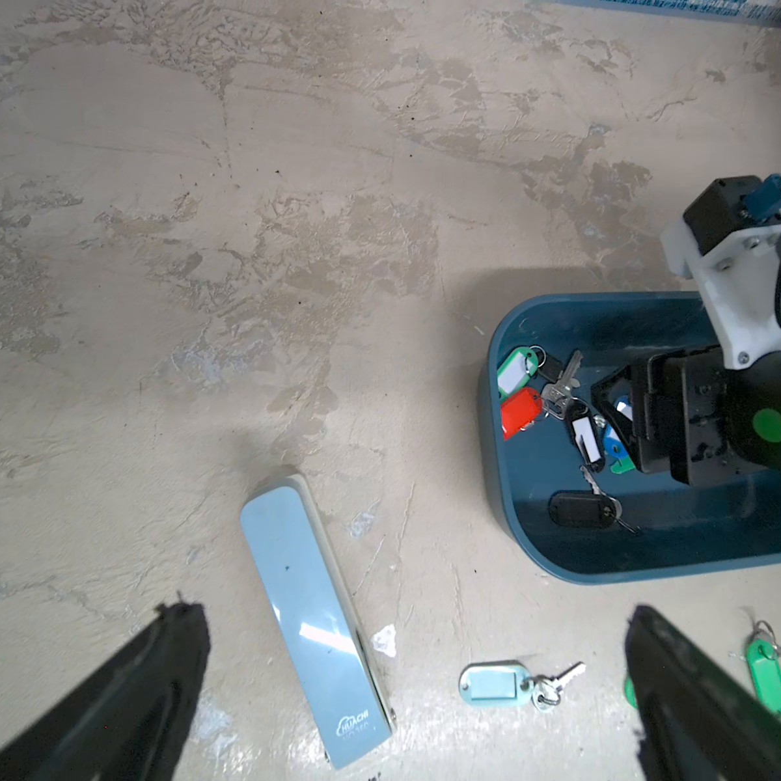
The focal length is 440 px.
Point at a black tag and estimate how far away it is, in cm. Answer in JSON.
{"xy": [576, 511], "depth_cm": 31.3}
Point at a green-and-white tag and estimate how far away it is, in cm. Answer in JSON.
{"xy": [517, 369], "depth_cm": 32.6}
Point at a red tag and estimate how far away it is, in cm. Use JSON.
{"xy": [520, 411], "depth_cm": 32.3}
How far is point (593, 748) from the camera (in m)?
0.28
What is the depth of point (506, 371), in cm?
32.4
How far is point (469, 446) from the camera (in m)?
0.32
